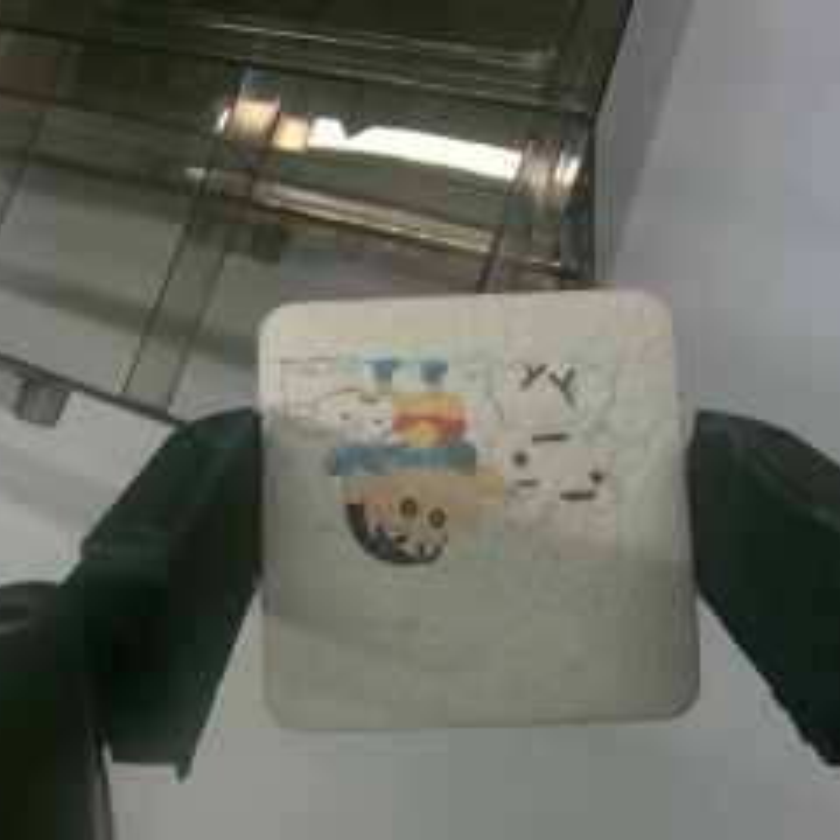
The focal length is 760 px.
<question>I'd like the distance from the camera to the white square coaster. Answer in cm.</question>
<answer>9</answer>
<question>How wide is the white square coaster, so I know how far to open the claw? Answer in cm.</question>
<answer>5</answer>
